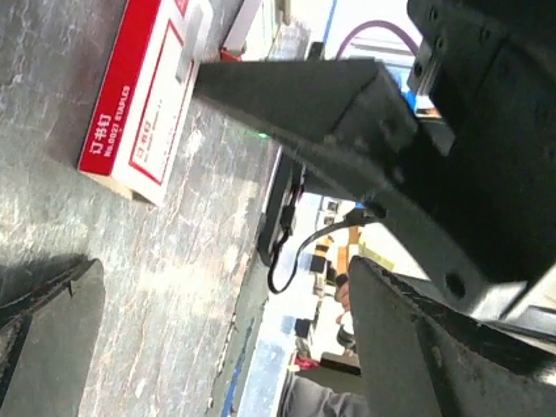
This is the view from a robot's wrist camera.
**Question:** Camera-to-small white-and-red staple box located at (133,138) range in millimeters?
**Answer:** about 136 mm

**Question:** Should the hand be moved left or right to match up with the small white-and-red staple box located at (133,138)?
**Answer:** left

